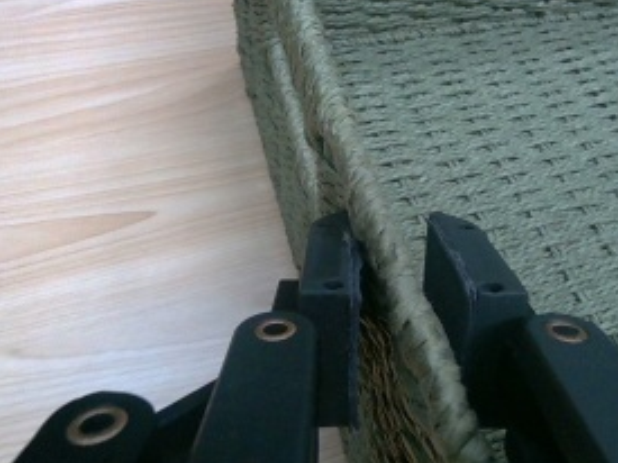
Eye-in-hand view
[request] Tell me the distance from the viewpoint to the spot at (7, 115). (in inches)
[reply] 10.0 in.
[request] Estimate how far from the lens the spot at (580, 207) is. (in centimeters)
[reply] 22.0 cm.
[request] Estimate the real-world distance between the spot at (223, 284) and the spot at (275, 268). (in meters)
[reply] 0.022 m.
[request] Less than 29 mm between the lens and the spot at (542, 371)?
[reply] Nope.
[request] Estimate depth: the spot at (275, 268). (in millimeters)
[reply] 207 mm.
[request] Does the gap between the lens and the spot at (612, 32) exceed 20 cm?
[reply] Yep.
